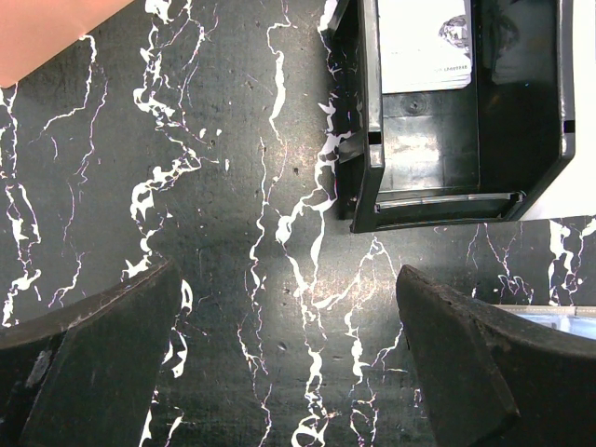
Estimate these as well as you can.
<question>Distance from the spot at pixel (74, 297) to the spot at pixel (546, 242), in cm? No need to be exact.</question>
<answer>roughly 37 cm</answer>
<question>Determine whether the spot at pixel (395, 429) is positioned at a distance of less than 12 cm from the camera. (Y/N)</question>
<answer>N.</answer>
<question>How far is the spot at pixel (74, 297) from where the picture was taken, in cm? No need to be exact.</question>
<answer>About 27 cm from the camera.</answer>
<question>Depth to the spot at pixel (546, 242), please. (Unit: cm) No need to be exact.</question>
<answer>29 cm.</answer>
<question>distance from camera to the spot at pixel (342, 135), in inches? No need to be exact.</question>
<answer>Approximately 11 in.</answer>
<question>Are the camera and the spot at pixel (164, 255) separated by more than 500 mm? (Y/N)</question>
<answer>N.</answer>
